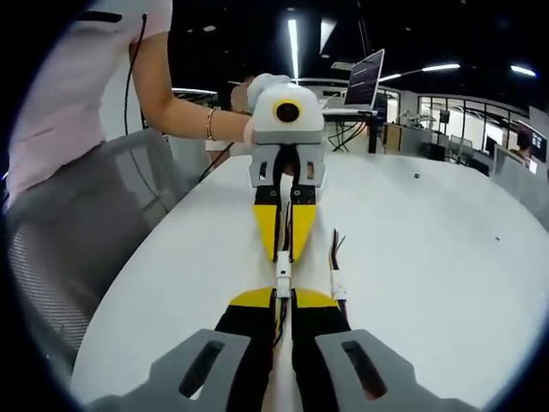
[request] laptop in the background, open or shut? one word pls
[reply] Open
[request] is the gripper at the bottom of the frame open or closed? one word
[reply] Closed
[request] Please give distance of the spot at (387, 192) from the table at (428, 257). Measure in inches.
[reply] 6.8 in
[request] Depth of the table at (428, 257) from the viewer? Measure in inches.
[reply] 6.0 in
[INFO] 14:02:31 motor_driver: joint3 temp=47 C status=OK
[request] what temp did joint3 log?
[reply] 47 C
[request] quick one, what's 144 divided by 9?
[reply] 16
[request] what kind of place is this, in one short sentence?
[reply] It's an open office with a dark ceiling and strip lights.
